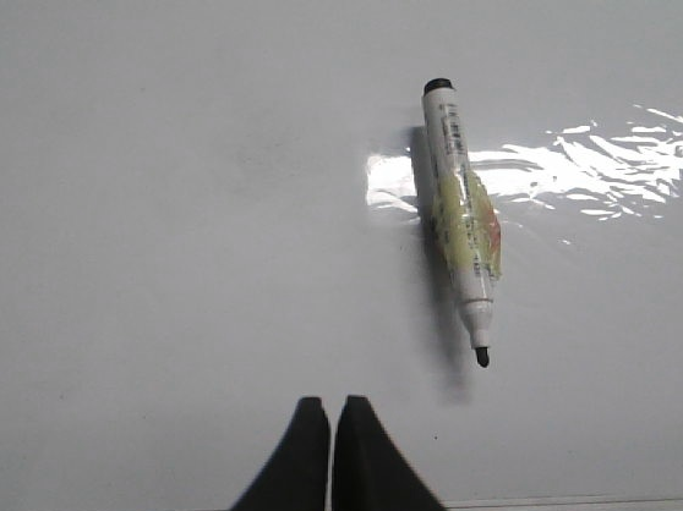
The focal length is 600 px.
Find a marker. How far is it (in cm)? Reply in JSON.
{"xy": [466, 225], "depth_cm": 24.7}
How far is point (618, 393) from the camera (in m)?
0.25
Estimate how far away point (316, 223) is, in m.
0.27
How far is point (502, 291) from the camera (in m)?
0.27
